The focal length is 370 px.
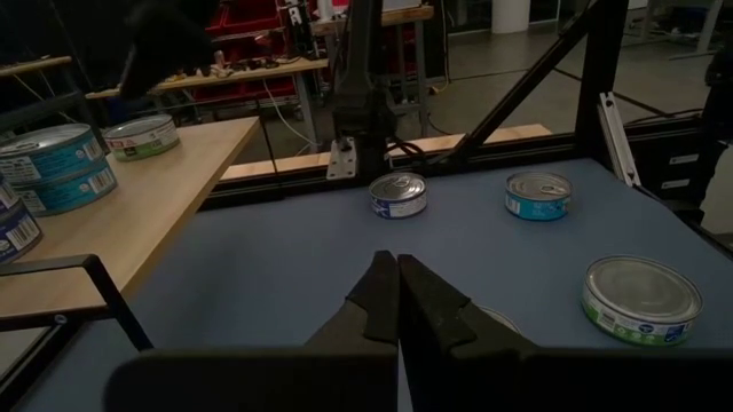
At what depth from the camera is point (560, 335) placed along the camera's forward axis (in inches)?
13.12

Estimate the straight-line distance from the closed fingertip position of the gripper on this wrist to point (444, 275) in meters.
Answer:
0.328

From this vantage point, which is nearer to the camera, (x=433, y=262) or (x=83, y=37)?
(x=433, y=262)

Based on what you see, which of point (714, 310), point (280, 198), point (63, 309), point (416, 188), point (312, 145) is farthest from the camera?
point (312, 145)

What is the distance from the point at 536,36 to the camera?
504.3 cm

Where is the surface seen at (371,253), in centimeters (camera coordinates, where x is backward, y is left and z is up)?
(-47.6, -0.3, -5.7)

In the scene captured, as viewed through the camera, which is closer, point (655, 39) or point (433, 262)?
point (433, 262)

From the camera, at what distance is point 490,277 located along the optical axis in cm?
40.9

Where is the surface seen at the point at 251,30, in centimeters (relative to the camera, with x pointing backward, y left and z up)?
(-327.2, 104.4, 159.1)

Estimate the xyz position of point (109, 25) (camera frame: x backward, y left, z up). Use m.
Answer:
(-3.437, 2.434, 1.722)

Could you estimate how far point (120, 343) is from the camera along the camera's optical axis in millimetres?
397

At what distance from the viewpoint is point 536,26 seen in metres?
5.209

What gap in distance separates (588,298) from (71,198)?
50.1 cm

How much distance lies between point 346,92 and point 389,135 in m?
0.101

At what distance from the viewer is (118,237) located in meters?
0.298

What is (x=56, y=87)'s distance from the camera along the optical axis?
343.2 centimetres

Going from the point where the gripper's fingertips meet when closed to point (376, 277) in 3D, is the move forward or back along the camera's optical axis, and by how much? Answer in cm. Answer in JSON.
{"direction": "back", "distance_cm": 2.2}

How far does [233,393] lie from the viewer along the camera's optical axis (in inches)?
1.42

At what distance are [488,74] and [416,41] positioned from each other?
1.817m

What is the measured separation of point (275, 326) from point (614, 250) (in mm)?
387

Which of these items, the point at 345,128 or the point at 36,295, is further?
the point at 345,128

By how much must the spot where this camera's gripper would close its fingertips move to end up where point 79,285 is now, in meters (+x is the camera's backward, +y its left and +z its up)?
(-0.136, 0.204, -0.032)

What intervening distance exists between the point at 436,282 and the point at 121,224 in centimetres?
32.7

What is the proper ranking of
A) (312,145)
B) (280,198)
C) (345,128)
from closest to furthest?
(345,128) → (280,198) → (312,145)

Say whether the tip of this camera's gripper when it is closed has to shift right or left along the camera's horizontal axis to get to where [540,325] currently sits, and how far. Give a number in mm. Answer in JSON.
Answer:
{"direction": "right", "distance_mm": 150}

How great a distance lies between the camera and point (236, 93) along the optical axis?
11.342 ft
